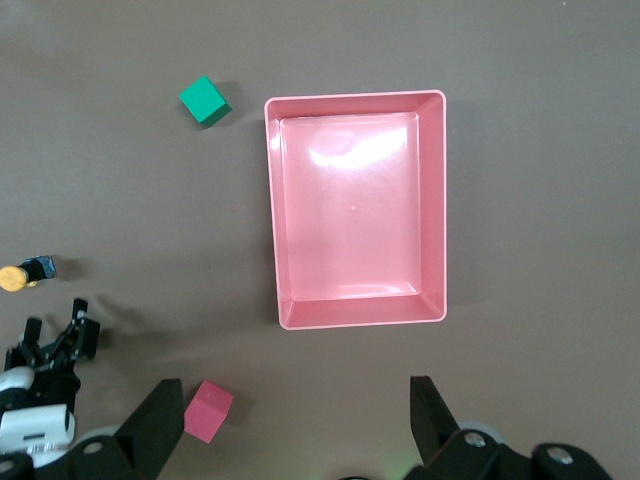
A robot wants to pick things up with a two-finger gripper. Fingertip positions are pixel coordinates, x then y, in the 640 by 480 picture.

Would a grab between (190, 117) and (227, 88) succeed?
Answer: Yes

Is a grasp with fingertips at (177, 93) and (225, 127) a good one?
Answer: Yes

